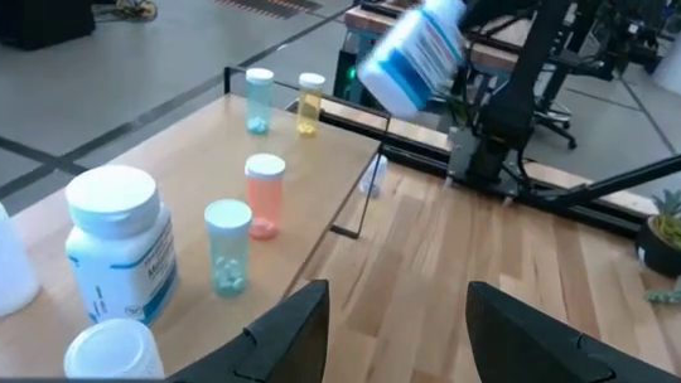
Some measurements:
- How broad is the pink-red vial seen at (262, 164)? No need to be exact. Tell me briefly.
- It's about 25 mm across.
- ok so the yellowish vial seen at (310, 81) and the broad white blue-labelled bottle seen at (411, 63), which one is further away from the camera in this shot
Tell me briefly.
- The yellowish vial is the more distant one.
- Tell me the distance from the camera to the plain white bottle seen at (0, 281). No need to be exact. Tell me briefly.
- It's about 209 mm away.
